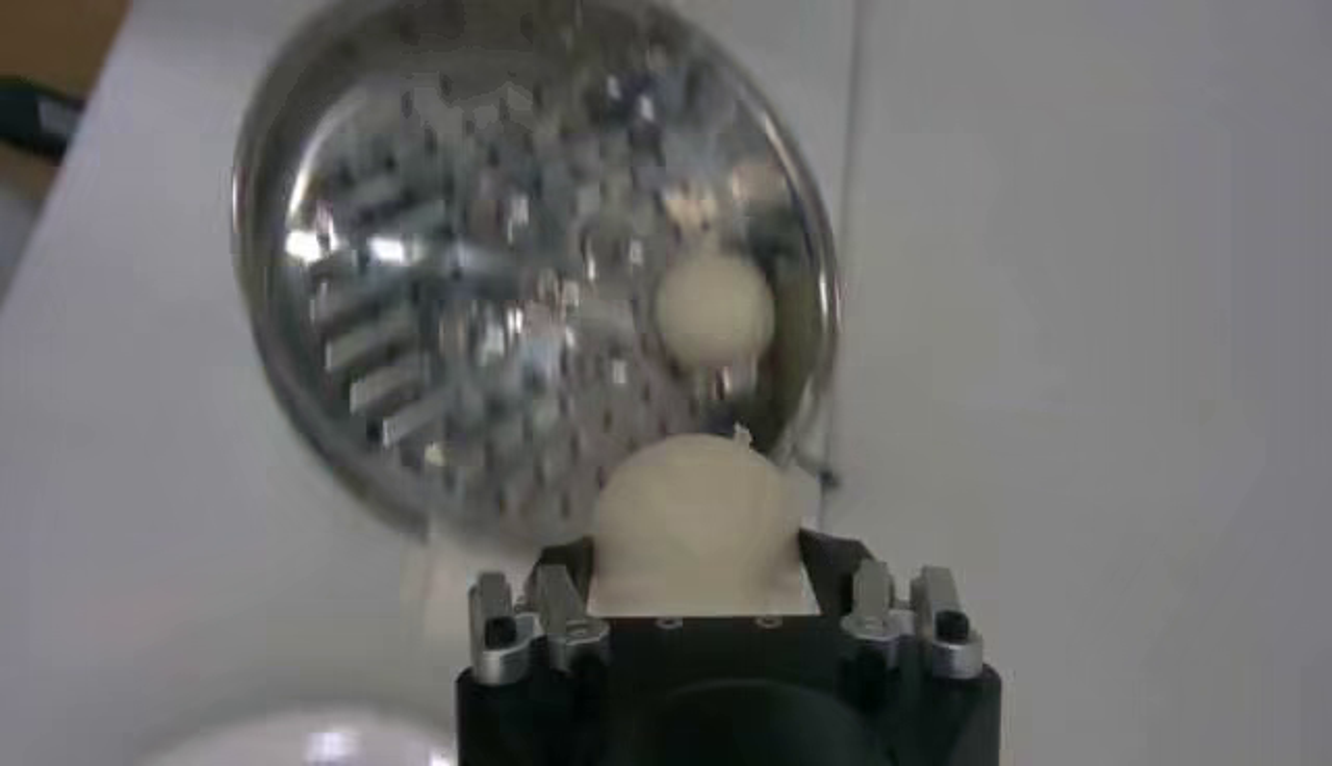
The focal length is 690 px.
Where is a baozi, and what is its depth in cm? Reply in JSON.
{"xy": [714, 307], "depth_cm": 40.1}
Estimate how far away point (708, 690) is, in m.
0.137
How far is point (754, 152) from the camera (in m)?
0.416
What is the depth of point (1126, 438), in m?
0.677
